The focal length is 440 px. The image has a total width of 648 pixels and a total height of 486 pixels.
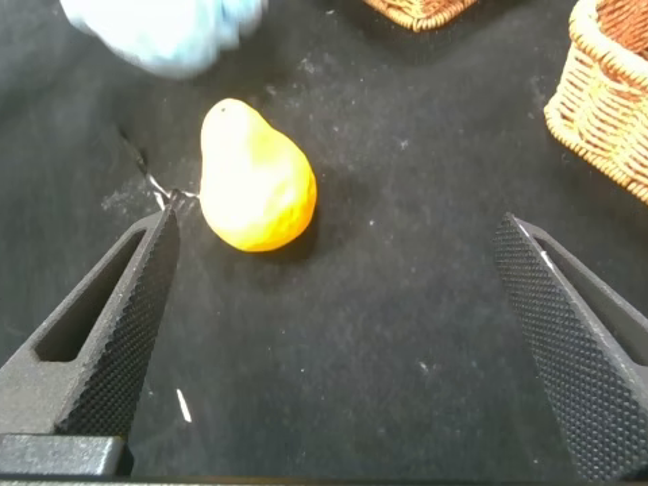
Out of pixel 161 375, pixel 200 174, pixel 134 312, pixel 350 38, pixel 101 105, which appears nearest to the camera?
pixel 134 312

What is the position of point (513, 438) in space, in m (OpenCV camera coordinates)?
(0.086, 0.088, 0.200)

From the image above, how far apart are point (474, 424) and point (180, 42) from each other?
0.278 meters

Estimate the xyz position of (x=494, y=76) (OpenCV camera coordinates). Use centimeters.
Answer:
(11.2, -11.0, 29.4)

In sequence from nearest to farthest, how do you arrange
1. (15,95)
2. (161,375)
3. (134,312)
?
(134,312) → (161,375) → (15,95)

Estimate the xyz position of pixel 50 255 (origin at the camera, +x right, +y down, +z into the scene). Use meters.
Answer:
(-0.207, 0.010, 0.320)

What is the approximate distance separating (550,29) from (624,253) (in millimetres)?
166

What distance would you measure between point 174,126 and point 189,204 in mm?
84

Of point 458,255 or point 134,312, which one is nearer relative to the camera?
point 134,312

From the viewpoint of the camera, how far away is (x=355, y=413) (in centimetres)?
22.1

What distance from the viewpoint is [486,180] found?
0.261m

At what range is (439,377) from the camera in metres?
0.219

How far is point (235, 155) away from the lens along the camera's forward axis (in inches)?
8.97

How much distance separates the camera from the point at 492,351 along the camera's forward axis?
0.219 metres

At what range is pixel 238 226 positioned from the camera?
243 millimetres

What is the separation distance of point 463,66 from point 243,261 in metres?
0.199

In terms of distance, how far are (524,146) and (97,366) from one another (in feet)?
0.850

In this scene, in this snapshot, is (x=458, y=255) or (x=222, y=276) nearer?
(x=458, y=255)

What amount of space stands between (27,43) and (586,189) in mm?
561

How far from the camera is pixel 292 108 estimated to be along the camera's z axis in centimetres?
32.7

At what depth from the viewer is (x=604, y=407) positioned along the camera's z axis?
0.080 meters

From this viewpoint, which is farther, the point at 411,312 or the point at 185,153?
the point at 185,153

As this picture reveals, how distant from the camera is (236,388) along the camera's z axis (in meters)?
0.241
